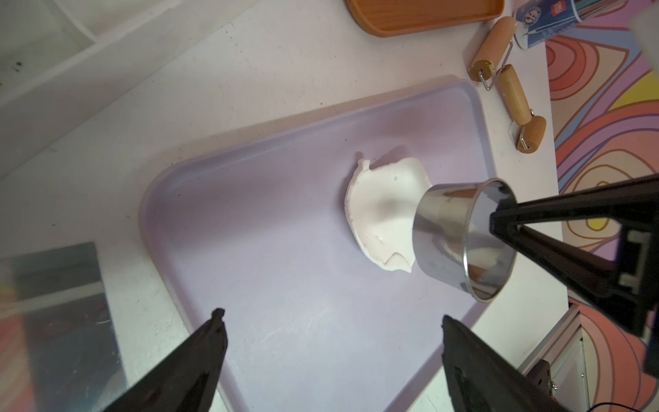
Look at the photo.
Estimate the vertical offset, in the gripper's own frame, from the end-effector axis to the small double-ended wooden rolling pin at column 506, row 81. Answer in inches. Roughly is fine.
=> 3 inches up
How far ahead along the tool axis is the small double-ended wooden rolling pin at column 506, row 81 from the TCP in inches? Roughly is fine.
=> 12 inches
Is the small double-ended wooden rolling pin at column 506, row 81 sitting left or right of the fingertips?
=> Right
